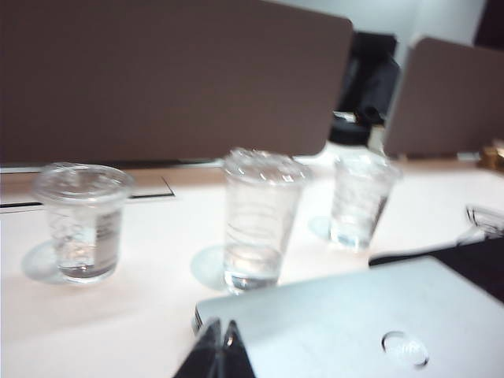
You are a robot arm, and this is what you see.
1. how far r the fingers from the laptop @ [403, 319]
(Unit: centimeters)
Around 32.5 centimeters.
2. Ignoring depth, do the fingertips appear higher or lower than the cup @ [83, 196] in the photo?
Lower.
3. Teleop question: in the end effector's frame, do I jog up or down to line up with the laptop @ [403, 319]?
Down.
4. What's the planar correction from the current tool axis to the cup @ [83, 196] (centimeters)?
Left: 15.6 centimeters, down: 8.8 centimeters.
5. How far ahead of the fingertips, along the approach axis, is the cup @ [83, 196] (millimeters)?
Around 224 millimeters.
